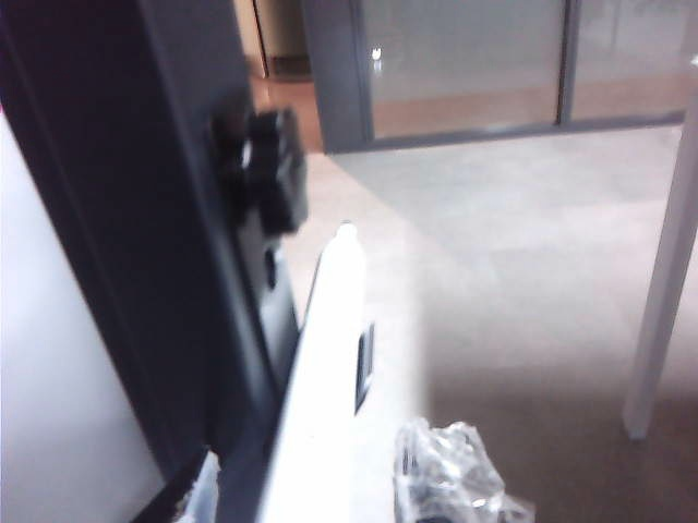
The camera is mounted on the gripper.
1. How far back from the lens is the point at (x=368, y=70) (centimeters)?
approx. 255cm
2. Looking at this photo, what's the depth of the point at (x=298, y=386) (centimeters)?
approx. 10cm
3. Camera distance of the point at (x=407, y=92) (centimeters)?
approx. 260cm
4. Estimate depth: the point at (x=477, y=52). Measure in centimeters.
approx. 248cm
5. the depth at the point at (x=464, y=144) (centimeters)?
approx. 281cm
6. Give the depth of the point at (x=575, y=72) relative to the camera. Measure in centimeters.
approx. 251cm
7. Work out how far the point at (x=377, y=168) is from the camera's viewpoint. Measure in centimeters.
approx. 263cm
8. Tell me the distance between the point at (x=368, y=70) and the point at (x=377, y=168). Measure in centimeters.
approx. 50cm
